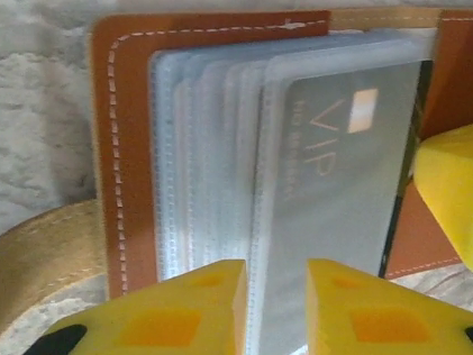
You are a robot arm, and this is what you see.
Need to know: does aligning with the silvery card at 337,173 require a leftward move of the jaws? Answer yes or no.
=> no
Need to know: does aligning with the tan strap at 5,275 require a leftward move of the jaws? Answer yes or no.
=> yes
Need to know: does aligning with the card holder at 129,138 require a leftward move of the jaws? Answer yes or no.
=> yes
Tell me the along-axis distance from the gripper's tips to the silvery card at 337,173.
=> 2.6 cm
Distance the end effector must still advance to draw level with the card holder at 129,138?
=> 1.6 cm
